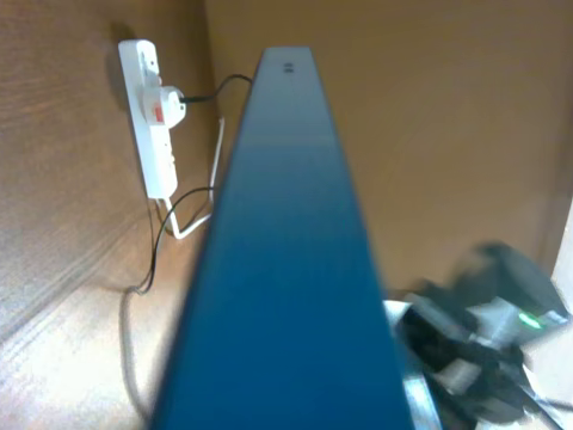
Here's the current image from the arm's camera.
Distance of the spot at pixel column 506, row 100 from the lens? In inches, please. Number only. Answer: 31.2
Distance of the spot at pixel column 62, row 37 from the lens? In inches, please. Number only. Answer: 14.7
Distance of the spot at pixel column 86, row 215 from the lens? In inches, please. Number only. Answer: 16.1
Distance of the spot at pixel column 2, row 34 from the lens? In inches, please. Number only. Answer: 12.0
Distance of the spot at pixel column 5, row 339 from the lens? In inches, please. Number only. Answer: 12.0
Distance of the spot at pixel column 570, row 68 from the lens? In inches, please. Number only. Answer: 29.6
